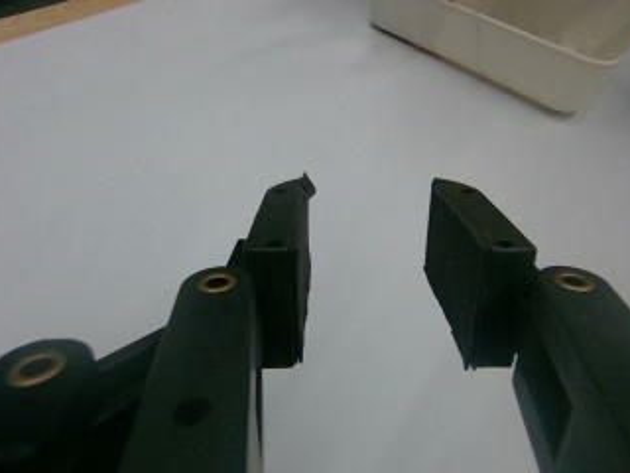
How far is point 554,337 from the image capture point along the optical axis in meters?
0.064

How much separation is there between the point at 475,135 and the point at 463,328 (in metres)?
0.263

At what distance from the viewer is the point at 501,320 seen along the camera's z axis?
81 millimetres

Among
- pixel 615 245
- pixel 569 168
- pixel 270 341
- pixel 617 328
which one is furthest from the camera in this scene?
pixel 569 168

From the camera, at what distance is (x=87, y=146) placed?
0.884ft

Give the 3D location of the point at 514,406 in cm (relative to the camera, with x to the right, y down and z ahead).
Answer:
(9.1, 7.8, 18.8)

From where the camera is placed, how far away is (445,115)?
328 millimetres

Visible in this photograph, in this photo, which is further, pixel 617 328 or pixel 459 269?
pixel 459 269

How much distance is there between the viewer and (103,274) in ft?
0.703

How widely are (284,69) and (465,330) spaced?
30.6 centimetres

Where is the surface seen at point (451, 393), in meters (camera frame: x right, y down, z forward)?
(0.062, 0.071, 0.190)

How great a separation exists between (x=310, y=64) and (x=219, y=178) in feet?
0.496

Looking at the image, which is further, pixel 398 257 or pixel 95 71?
pixel 95 71

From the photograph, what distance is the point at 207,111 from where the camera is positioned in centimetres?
30.3

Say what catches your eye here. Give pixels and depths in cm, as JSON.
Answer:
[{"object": "tray", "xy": [516, 46], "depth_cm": 32.3}]

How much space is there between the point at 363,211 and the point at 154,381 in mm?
205

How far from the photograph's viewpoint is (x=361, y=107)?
32.3 cm

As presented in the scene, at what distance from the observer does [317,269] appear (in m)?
0.226
